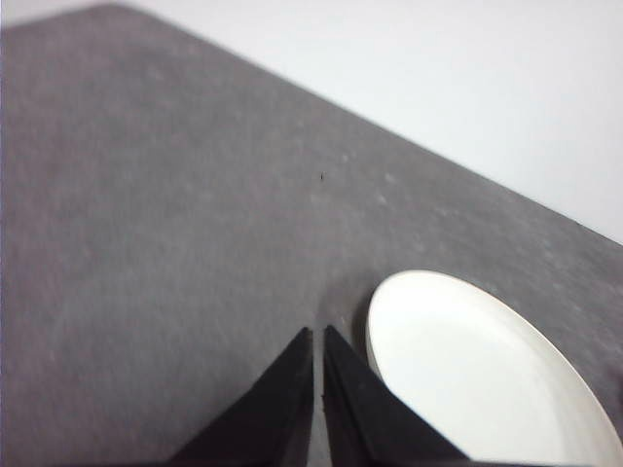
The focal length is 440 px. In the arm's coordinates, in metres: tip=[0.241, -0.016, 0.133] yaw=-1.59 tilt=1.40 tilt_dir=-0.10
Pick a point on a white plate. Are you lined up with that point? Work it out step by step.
White plate: pixel (482, 378)
Where the gripper would land, going straight down: below the picture
Offset right in the picture ~ 0.181 m
Offset up in the picture ~ 0.134 m
Picture right, in the arm's axes = (cos(yaw), sin(yaw)) = (cos(-1.59), sin(-1.59)) = (-0.019, -1.000)
Picture up, in the arm's axes = (-sin(yaw), cos(yaw)) = (1.000, -0.019)
Move = offset right * picture right + offset up * picture up = 0.181 * (-0.019, -1.000) + 0.134 * (1.000, -0.019) = (0.131, -0.184) m
Target = tip + move = (0.241, -0.016) + (0.131, -0.184) = (0.372, -0.200) m
Distance to move = sqrt(0.131**2 + (-0.184)**2) = 0.226 m
Lined up (within 0.02 m)? 0.226 >= 0.02, so no
